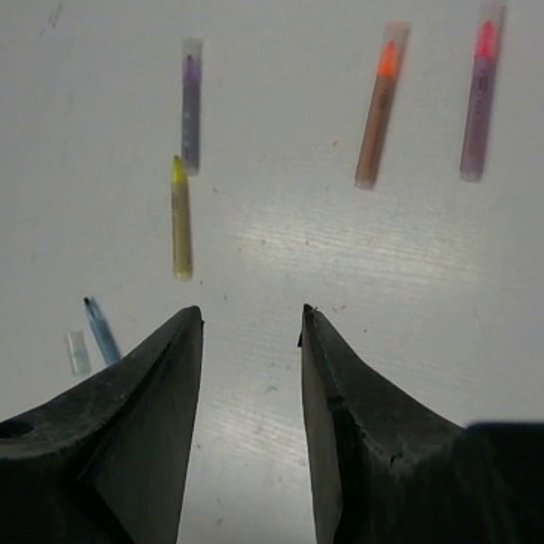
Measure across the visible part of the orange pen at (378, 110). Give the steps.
Real span ≈ 12.2 cm
Edge pixels: (362, 186), (399, 22)
Apparent span = √((399 − 362)² + (186 − 22)²) = 168 px
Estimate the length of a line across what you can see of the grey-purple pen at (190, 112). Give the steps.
Real span ≈ 12.3 cm
Edge pixels: (189, 175), (192, 39)
Apparent span = √((192 − 189)² + (175 − 39)²) = 136 px
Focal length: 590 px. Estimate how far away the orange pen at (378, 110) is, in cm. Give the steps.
Distance from the camera = focal length × real span / apparent span = 590 × 12.2 / 168 = 42.8 cm
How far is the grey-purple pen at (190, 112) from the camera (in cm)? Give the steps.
Distance from the camera = focal length × real span / apparent span = 590 × 12.3 / 136 = 53.4 cm
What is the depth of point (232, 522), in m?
0.433
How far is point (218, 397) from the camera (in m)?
0.454
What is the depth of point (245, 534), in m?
0.427
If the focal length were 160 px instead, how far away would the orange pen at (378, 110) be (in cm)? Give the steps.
Distance from the camera = focal length × real span / apparent span = 160 × 12.2 / 168 = 11.6 cm
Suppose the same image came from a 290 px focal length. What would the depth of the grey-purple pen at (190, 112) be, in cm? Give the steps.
Distance from the camera = focal length × real span / apparent span = 290 × 12.3 / 136 = 26.2 cm
